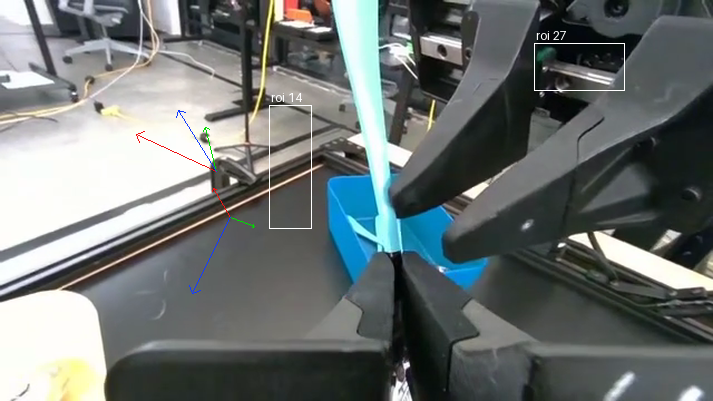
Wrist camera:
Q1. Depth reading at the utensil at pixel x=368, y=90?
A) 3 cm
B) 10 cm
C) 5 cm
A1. B

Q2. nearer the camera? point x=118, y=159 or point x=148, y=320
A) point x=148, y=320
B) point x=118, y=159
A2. A

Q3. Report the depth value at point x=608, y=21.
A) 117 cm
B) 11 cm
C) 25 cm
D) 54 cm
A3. B

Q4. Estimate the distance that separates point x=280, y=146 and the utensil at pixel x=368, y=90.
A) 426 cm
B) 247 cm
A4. B

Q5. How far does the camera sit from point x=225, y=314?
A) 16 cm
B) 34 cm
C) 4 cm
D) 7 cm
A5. B

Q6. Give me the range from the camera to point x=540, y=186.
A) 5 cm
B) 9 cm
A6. B

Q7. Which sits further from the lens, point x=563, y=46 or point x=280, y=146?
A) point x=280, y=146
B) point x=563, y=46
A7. A

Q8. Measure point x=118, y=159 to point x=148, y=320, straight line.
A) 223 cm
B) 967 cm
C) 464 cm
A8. A

